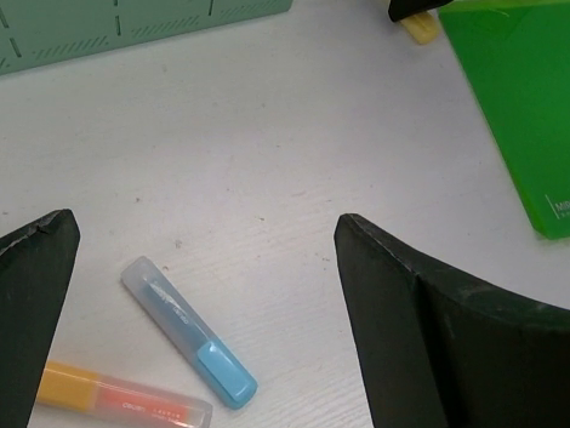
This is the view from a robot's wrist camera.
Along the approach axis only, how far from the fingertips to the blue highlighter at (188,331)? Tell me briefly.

34 mm more.

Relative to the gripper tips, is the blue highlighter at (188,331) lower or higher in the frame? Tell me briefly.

In the frame, the blue highlighter at (188,331) appears lower than the gripper tips.

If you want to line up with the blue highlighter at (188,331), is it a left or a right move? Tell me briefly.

Left for the blue highlighter at (188,331).

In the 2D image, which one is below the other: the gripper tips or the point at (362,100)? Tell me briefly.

In the 2D image, the gripper tips are below the point at (362,100).

